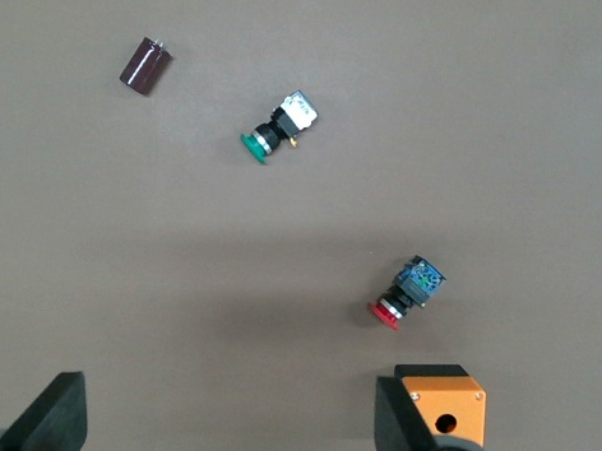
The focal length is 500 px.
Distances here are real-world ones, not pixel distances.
How far apart, point to point, are point column 332, row 361 and point column 535, row 350? Reply in plain English. The segment joining point column 332, row 361 and point column 535, row 350 has a length of 229 millimeters.
Measure point column 596, row 442 to point column 309, row 80, straight line. Reply in plain English. Taking depth into account, point column 596, row 442 and point column 309, row 80 are 527 millimeters apart.
please estimate depth for point column 535, row 350
Reply in plain English. The scene depth at point column 535, row 350 is 577 millimeters.
Depth of point column 332, row 361 from the viewer? Reply in plain English. Looking through the camera, point column 332, row 361 is about 566 millimeters away.
Using depth, how far is point column 309, row 275 from point column 487, row 359? Reply in plain English. The distance separating point column 309, row 275 and point column 487, row 359 is roughly 224 millimeters.
distance camera point column 596, row 442
Reply in plain English. Seen from the camera, point column 596, row 442 lies at a depth of 597 millimeters.
Could you check if point column 487, row 359 is closer to the camera than 800 millimeters? Yes.
What depth would a depth sensor at the camera report for point column 309, row 80? Reply in plain English. The distance from the camera to point column 309, row 80 is 517 millimeters.
